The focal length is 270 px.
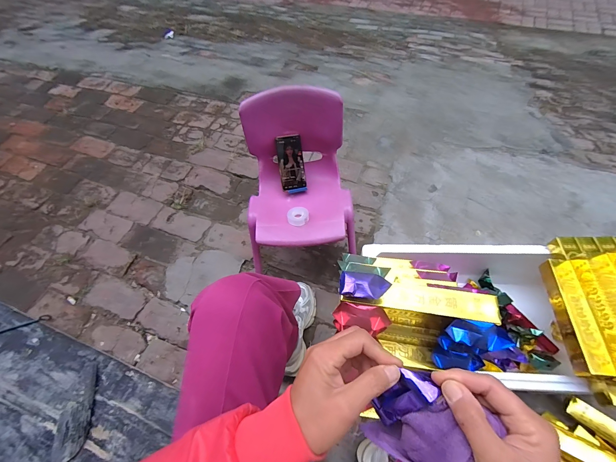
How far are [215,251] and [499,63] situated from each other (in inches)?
77.52

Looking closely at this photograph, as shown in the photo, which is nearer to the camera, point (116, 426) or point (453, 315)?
point (453, 315)

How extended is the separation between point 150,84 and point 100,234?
942 mm

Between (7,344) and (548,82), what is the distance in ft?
8.716

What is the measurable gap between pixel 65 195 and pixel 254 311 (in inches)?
51.96

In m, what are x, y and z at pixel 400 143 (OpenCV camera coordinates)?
(0.395, -0.375, 1.181)

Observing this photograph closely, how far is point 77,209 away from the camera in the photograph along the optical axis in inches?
45.73

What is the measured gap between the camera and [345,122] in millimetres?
1299

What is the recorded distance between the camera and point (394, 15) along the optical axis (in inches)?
87.94

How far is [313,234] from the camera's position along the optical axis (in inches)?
29.40

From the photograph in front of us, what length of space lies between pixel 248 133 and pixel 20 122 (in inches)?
55.90

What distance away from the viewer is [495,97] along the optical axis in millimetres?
1328

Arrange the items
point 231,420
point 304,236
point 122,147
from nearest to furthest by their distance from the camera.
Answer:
point 231,420, point 304,236, point 122,147

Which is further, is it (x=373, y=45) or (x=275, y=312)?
(x=373, y=45)

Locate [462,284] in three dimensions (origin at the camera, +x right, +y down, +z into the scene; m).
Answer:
(0.456, 0.158, 0.814)

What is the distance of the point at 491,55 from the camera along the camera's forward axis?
1752 mm

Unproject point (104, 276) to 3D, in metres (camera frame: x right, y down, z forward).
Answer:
(-0.751, 0.168, 1.012)

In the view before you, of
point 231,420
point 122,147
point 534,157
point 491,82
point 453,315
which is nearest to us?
point 231,420

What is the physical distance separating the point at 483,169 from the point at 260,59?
1.410 m

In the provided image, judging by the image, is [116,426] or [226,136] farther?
[226,136]

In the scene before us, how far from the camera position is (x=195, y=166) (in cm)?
123.1

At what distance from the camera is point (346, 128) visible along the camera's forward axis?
1.270m

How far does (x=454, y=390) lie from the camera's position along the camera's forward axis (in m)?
0.231
